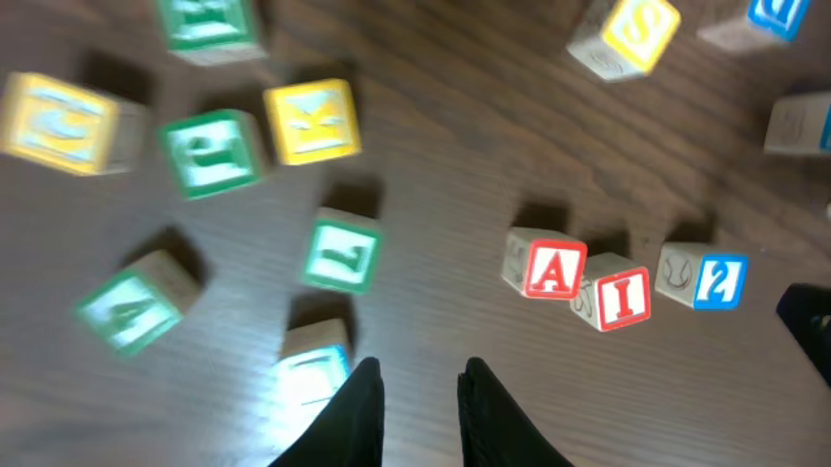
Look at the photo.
Is the small cube @ 136,306 less than 60 millimeters in width? (yes/no)
Yes
To place the small cube @ 136,306 at the green block @ 212,147, would a person move it down or up in the picture?
Up
Camera stays still; the green block @ 212,147 moves. Right or left to be horizontally centred?
Right
which way would the small cube @ 136,306 have to go, left or right, to be in the middle of the frame horizontally?
Right
